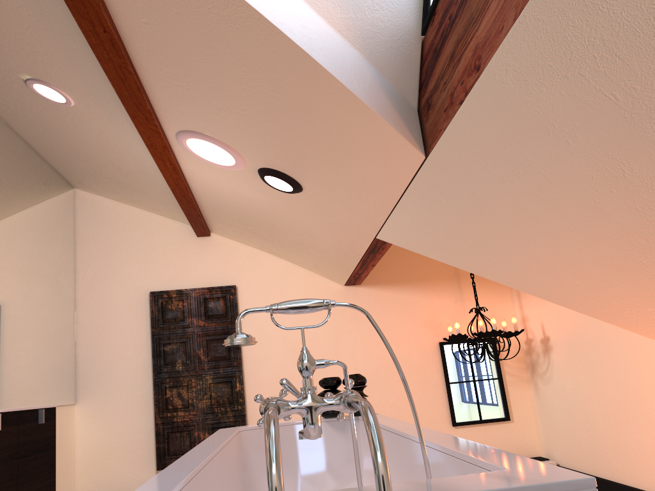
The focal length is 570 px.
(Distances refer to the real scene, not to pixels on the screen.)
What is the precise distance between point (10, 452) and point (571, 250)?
227cm

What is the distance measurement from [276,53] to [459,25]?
1.81 ft

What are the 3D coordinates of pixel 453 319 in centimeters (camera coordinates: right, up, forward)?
(99, -40, 448)

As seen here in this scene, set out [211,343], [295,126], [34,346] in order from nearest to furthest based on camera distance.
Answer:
1. [295,126]
2. [34,346]
3. [211,343]

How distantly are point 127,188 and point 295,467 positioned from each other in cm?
234

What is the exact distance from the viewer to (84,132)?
3130 millimetres

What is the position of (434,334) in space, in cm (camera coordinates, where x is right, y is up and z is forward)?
(84, -52, 443)

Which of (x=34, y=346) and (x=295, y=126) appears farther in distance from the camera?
(x=34, y=346)

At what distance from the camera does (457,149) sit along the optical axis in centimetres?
176

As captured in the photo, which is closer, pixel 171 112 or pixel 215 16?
pixel 215 16

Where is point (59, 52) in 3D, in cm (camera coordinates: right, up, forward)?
(-108, 87, 228)

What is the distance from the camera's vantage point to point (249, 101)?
2.12 metres

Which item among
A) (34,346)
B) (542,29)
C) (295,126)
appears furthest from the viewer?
(34,346)

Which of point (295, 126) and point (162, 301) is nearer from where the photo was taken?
point (295, 126)

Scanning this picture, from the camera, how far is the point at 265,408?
107 centimetres

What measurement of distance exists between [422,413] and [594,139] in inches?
131

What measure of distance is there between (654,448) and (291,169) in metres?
2.39

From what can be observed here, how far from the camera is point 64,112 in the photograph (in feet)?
9.57

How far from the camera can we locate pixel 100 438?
13.4ft

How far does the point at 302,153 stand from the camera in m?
2.37

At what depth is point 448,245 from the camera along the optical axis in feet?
7.68

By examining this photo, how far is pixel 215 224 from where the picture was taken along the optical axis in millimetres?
4166

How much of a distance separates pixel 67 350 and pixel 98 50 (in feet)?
8.68
